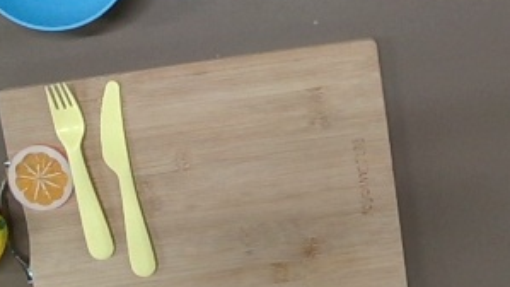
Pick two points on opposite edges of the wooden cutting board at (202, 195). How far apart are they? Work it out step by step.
Real span ≈ 32.1 cm
Opposite edges: (27, 218), (390, 171)
Span in the image = sqrt((390 - 27)^2 + (218 - 171)^2) = 366 px
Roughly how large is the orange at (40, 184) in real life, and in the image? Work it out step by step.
Real span ≈ 5.6 cm
Opposite edges: (40, 146), (40, 209)
Span in the image = 209 - 146 = 63 px
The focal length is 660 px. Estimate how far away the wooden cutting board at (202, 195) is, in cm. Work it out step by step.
Distance from the camera = focal length * real span / span in the image = 660 * 32.1 / 366 = 57.9 cm
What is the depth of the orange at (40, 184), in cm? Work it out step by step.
Distance from the camera = focal length * real span / span in the image = 660 * 5.6 / 63 = 58.7 cm
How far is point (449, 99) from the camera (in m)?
0.58
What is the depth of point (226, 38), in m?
0.57
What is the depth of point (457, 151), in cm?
58.3
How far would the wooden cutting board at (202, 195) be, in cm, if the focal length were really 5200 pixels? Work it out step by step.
Distance from the camera = focal length * real span / span in the image = 5200 * 32.1 / 366 = 456.1 cm
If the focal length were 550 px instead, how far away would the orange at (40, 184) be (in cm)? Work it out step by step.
Distance from the camera = focal length * real span / span in the image = 550 * 5.6 / 63 = 48.9 cm
